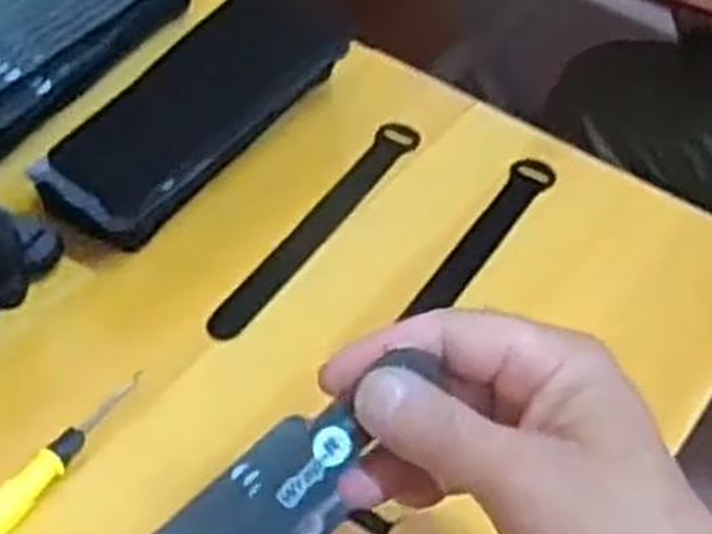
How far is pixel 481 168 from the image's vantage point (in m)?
0.635

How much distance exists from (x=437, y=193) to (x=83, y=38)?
23.0cm

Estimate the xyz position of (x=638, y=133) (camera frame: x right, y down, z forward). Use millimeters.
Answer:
(220, -105, 828)

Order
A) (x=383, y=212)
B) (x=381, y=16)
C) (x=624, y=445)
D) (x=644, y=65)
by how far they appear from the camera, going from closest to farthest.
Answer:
(x=624, y=445), (x=383, y=212), (x=644, y=65), (x=381, y=16)

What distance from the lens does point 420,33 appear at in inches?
38.15

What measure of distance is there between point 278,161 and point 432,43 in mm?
378

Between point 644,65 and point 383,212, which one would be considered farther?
point 644,65

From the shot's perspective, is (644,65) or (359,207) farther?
(644,65)

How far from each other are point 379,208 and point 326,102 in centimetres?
8.7

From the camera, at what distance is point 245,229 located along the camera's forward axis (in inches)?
24.27

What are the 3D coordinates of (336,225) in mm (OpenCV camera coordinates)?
(-11, -24, 603)

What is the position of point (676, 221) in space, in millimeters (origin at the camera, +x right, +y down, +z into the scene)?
(185, -27, 618)

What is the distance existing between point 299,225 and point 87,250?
12.0 cm

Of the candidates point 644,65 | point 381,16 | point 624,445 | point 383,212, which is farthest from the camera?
point 381,16

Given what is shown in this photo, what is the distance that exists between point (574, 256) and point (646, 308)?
0.167 ft

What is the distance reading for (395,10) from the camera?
3.187ft

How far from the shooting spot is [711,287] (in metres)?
0.614

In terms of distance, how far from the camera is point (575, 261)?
630 mm

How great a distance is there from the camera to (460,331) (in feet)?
1.137

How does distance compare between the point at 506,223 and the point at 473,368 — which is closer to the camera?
the point at 473,368

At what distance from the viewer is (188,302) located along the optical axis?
1.977 feet

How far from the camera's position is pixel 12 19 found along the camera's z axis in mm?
604

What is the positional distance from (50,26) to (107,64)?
0.189 ft
